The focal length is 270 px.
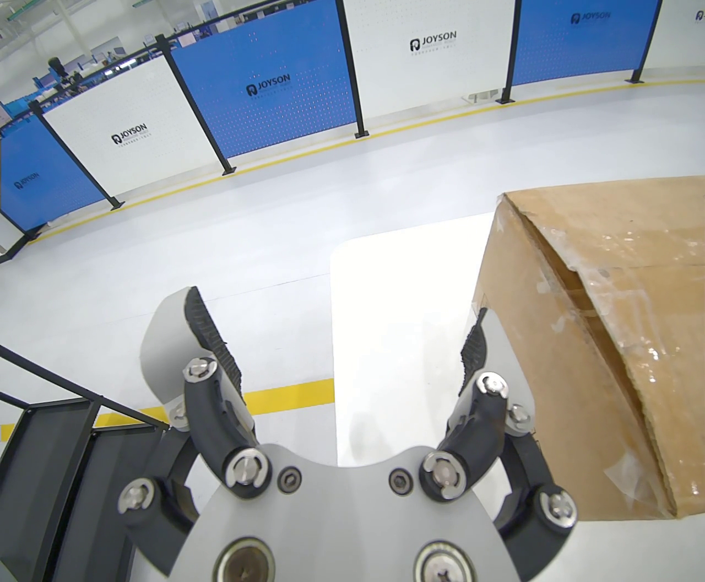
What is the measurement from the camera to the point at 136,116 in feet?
7.36

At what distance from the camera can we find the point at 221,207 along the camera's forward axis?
2257mm

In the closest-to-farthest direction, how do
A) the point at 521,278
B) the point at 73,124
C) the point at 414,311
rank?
1. the point at 521,278
2. the point at 414,311
3. the point at 73,124

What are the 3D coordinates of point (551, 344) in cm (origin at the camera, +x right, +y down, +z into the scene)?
(14.3, 3.2, 17.6)

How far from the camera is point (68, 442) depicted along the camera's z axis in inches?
27.46

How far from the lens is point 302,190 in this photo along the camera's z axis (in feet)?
7.06

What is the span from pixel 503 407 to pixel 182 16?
11.586 feet

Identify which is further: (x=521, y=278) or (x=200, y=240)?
(x=200, y=240)

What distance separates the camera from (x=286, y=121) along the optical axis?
95.54 inches

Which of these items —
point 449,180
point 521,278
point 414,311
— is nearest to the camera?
point 521,278

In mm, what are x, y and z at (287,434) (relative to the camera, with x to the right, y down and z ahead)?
(-212, 524, 1005)

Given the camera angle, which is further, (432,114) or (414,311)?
(432,114)

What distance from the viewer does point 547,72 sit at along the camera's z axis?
218.4 centimetres

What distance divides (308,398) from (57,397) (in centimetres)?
134.2

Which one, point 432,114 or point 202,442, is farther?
point 432,114

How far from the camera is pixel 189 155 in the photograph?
2549 millimetres

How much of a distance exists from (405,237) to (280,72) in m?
2.53

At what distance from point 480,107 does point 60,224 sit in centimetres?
478.1

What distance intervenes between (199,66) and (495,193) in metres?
2.51

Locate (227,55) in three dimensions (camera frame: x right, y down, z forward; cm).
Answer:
(-93.5, -195.6, 200.4)

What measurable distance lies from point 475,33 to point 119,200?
3818 millimetres

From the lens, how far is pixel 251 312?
142.0 centimetres

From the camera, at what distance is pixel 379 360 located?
1.078 ft
